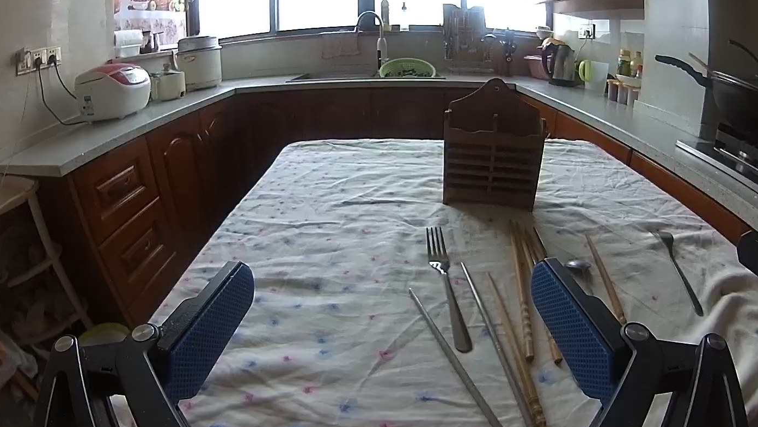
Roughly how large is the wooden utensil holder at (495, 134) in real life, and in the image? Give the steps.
Actual size ~ 19.3 cm
Edge pixels: (489, 203), (498, 78)
Size in the image = sqrt((498 - 489)**2 + (203 - 78)**2) = 125 px
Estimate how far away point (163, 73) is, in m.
1.27
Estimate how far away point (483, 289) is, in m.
0.32
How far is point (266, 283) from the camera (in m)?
0.33
